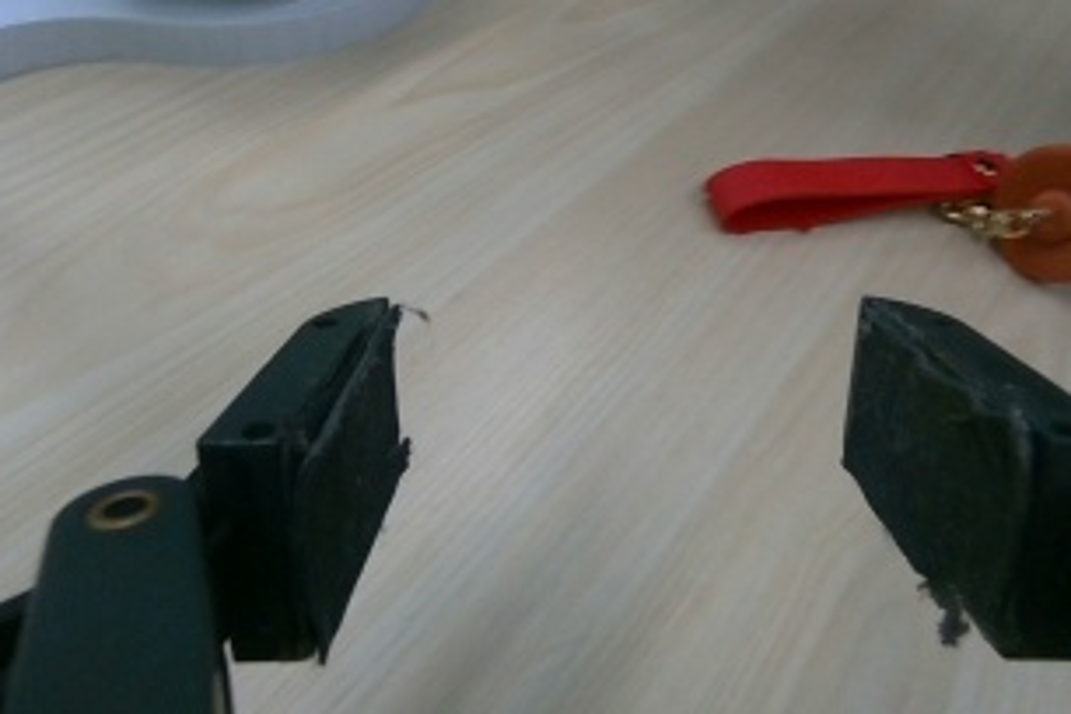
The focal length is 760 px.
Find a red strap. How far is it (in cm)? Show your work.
Location: (768, 194)
Edge pixels: (856, 160), (859, 216)
Apparent size = √((859 - 856)² + (216 - 160)²) = 56 px
Physical size ≈ 1.8 cm
Distance = focal length × physical size / apparent size = 760 × 1.8 / 56 = 24.4 cm
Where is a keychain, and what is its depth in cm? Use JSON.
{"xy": [1044, 201], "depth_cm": 22.2}
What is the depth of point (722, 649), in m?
0.15
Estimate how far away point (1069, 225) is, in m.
0.22
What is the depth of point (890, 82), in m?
0.30
